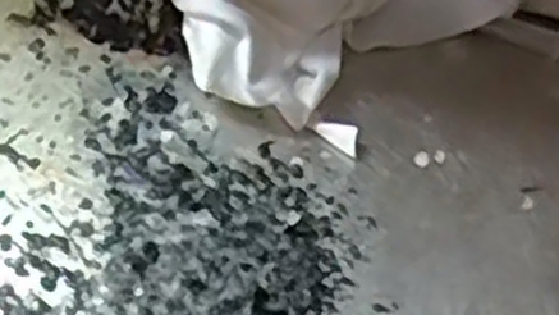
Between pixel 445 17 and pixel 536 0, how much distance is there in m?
0.027

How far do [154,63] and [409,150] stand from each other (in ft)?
0.252

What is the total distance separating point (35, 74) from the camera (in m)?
0.287

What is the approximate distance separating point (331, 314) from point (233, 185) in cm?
4.4

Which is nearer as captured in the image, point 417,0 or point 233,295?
point 233,295

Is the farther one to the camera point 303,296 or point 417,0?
point 417,0

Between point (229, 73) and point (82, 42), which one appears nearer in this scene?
point (229, 73)

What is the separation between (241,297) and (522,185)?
83 millimetres

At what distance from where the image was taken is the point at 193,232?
0.254 metres

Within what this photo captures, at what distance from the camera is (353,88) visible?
0.934 ft

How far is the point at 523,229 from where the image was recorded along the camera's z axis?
26.5 centimetres

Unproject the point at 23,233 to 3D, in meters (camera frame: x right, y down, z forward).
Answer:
(-0.065, 0.019, 0.263)

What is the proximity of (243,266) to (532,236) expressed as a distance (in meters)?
0.077

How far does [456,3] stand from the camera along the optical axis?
0.288 metres

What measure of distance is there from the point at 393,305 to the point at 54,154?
0.099m

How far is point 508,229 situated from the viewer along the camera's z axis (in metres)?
0.264

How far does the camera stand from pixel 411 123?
11.08 inches

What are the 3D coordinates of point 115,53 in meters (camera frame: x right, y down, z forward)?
(-0.046, -0.030, 0.290)

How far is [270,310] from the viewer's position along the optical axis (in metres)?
0.252

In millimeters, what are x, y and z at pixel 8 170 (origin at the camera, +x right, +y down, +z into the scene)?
(-72, 4, 272)

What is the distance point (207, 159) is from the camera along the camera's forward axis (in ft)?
0.901
